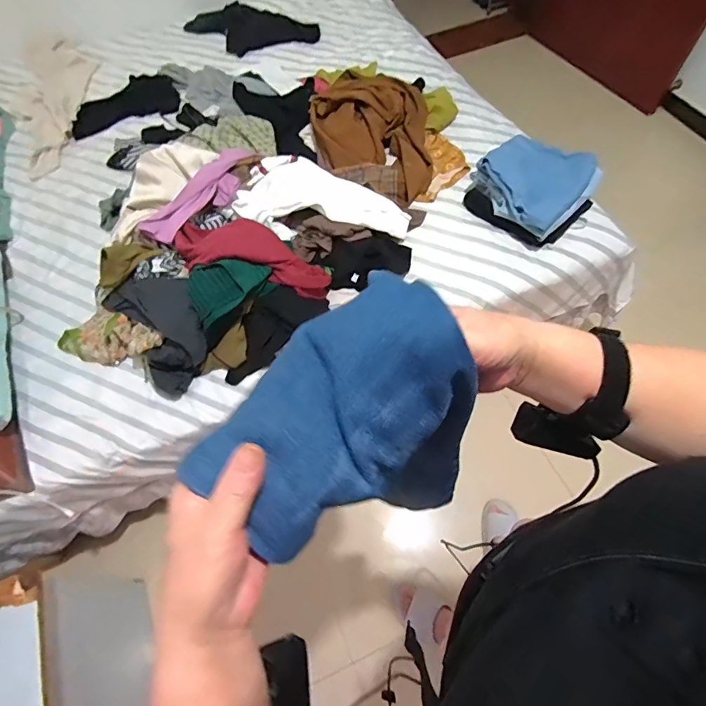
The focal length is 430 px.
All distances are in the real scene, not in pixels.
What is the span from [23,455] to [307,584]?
77.5 centimetres

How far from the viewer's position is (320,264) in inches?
43.26

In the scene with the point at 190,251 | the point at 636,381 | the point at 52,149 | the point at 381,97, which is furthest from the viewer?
the point at 52,149

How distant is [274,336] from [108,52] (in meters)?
1.479

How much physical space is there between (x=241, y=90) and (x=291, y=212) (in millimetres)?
642

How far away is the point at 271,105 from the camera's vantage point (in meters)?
1.402

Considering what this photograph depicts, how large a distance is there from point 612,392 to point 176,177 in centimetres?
115.5

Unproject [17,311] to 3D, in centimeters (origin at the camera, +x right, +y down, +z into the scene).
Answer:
(-87.2, -10.7, 111.8)

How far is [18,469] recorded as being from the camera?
93.0cm

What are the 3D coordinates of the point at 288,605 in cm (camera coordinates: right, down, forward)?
(-17.3, 67.3, 114.7)

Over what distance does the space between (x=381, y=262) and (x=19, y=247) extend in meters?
1.040

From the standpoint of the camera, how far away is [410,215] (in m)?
1.156

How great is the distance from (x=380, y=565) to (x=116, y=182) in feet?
4.651

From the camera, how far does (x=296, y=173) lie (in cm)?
111.6

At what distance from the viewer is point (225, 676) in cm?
24.3

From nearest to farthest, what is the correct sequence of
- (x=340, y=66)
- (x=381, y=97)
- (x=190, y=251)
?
(x=190, y=251), (x=381, y=97), (x=340, y=66)

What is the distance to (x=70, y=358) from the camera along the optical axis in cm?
105.9

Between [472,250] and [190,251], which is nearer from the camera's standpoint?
[190,251]

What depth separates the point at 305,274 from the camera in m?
1.010

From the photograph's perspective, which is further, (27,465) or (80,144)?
(80,144)

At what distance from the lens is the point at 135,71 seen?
1606 millimetres

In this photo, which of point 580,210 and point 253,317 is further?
point 580,210

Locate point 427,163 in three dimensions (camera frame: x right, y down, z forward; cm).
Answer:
(21.5, -54.4, 123.7)
